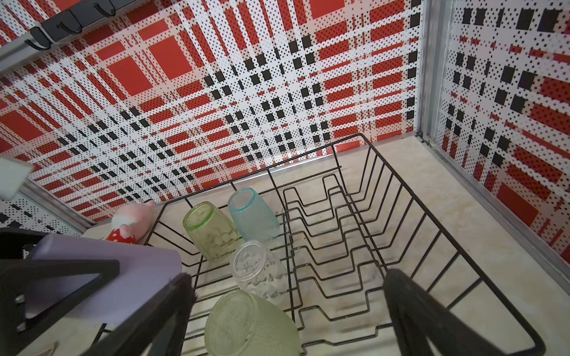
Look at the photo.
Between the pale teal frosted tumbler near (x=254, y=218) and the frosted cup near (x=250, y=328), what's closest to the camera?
the frosted cup
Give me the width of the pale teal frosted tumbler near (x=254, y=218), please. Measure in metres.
0.066 metres
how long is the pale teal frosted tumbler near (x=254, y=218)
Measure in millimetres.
103 millimetres
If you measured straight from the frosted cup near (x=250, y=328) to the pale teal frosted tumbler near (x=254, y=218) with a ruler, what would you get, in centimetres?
17.7 centimetres
